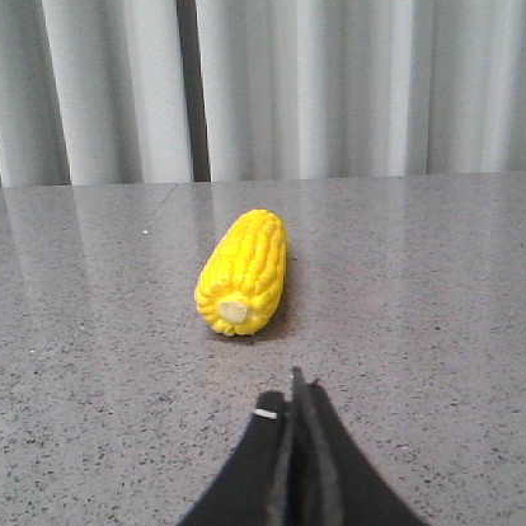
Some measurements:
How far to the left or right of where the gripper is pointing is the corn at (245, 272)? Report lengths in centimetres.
Left by 3 centimetres.
